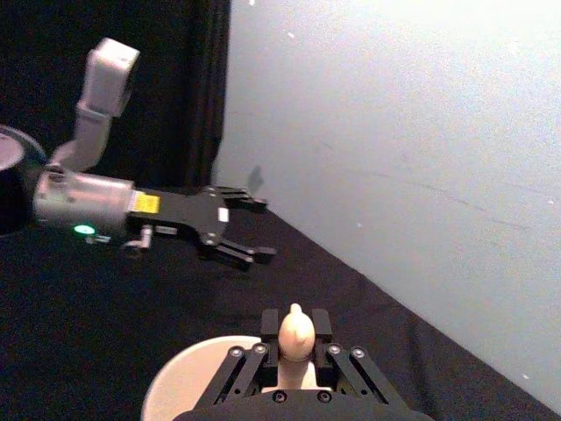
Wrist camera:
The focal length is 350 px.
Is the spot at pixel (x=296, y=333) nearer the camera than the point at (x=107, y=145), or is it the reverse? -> The spot at pixel (x=296, y=333)
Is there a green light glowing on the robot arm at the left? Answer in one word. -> Yes
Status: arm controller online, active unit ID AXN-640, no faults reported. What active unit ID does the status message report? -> The active unit ID is AXN-640.
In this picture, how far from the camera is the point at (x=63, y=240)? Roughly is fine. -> 500 mm
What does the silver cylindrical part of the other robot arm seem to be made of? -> It seems to be made of metal.
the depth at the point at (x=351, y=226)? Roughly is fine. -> 595 mm
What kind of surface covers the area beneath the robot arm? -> The area is covered with a black, cloth-like surface.
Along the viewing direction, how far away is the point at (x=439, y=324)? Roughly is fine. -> 475 mm
